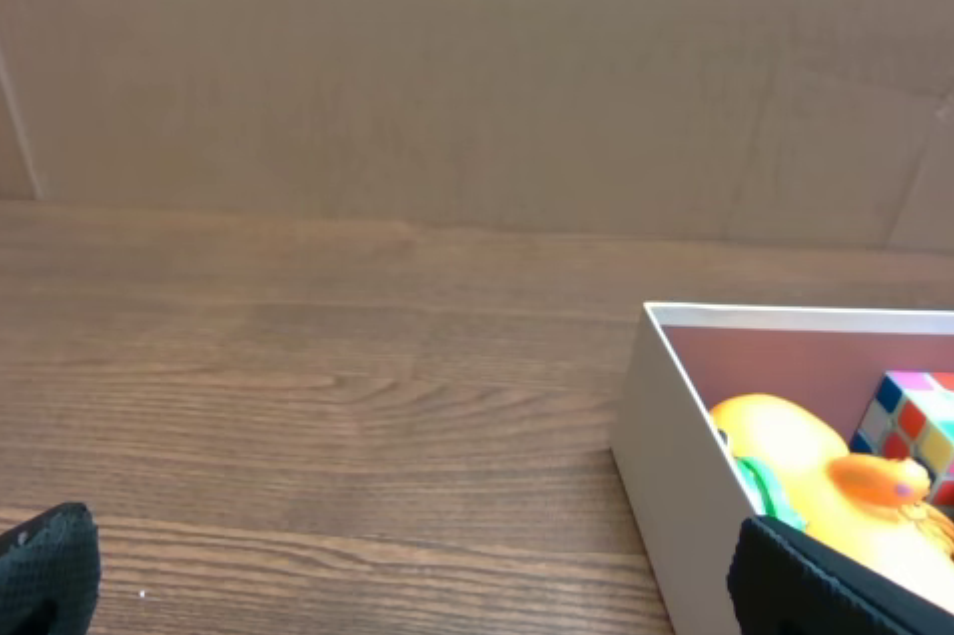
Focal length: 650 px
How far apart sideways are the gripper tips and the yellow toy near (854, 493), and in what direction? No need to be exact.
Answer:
Right 16 cm.
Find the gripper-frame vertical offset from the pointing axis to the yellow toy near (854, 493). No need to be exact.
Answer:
Down 10 cm.
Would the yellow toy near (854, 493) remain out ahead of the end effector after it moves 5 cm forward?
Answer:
Yes.
